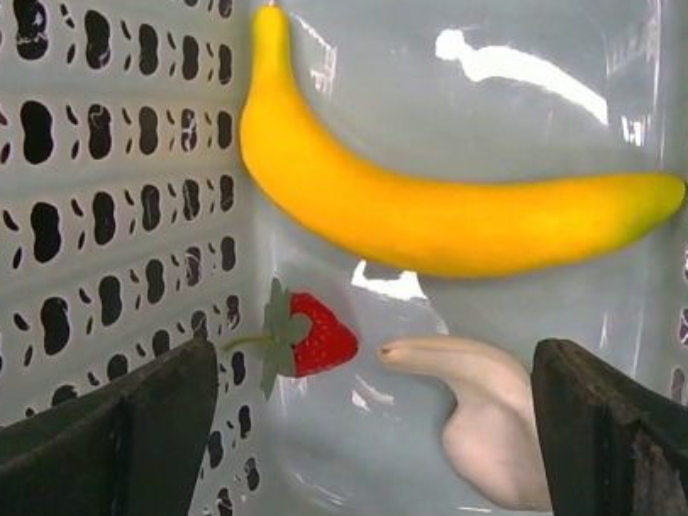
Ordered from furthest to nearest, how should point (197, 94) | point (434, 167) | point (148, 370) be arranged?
point (434, 167)
point (197, 94)
point (148, 370)

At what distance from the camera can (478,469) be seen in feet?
0.81

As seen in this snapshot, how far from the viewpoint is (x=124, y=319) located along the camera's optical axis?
18.9 cm

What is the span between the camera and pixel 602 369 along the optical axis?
4.51 inches

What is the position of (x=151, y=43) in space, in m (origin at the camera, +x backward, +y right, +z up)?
(-0.192, -0.053, 0.059)

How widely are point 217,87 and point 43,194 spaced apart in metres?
0.09

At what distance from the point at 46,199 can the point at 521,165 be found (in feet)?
0.51

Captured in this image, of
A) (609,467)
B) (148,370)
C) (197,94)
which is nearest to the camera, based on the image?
(609,467)

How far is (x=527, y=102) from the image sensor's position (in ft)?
0.77

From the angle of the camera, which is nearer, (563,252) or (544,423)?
(544,423)

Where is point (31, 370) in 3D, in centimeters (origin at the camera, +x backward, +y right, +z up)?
(-15.4, -6.9, -2.5)

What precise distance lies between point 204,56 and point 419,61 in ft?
0.24

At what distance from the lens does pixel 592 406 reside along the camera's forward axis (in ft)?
0.34

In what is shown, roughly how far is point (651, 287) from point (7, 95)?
206 millimetres

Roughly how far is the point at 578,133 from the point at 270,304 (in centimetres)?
13.2

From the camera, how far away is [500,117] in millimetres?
237

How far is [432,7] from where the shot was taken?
23.5 centimetres

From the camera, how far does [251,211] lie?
0.26 metres

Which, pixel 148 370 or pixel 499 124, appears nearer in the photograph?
pixel 148 370

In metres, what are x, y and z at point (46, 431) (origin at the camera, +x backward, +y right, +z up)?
(-0.091, -0.039, -0.023)

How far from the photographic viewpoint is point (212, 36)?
0.22m

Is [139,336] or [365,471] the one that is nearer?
[139,336]

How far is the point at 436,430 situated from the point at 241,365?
0.266 ft
